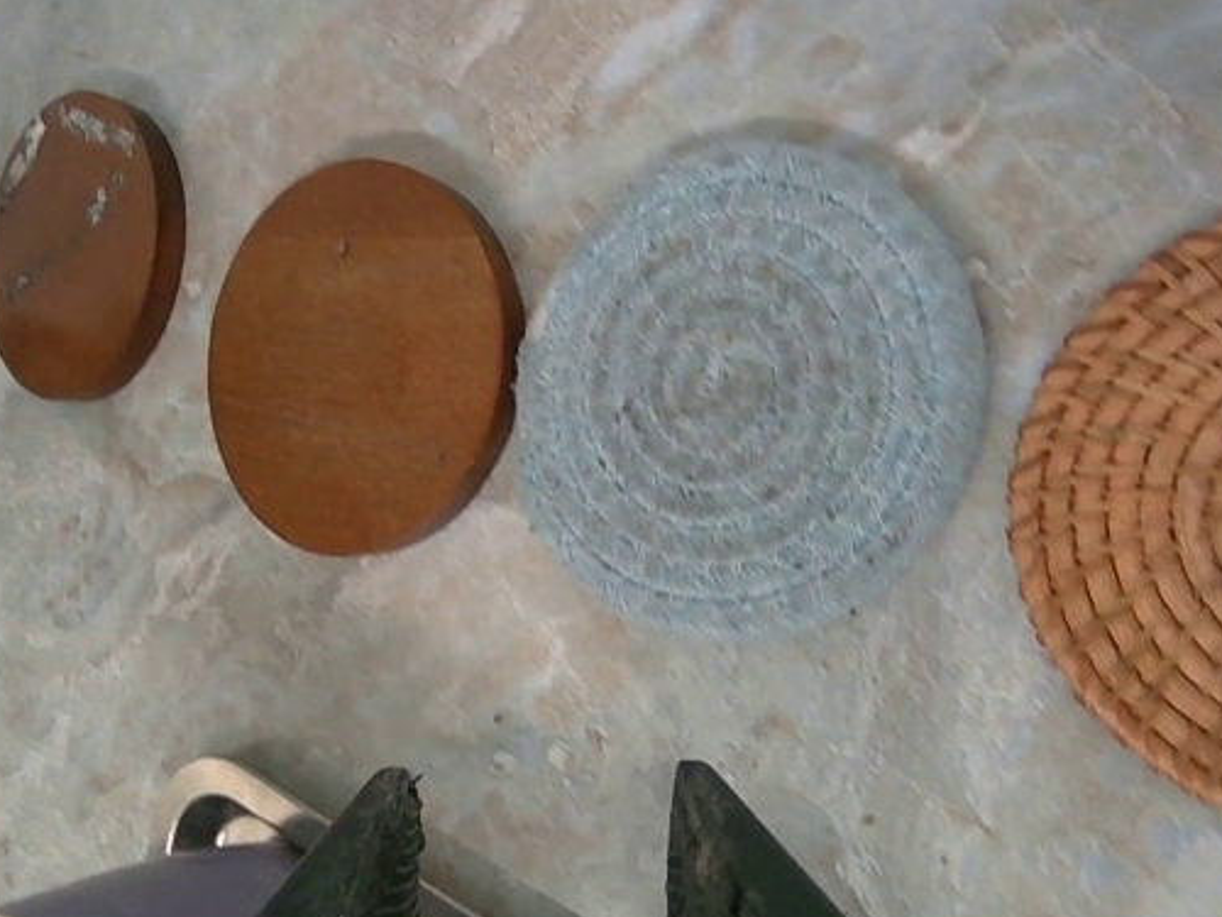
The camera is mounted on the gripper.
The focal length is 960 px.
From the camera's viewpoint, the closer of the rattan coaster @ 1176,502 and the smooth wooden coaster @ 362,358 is the rattan coaster.
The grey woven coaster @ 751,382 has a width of 4.0 inches.
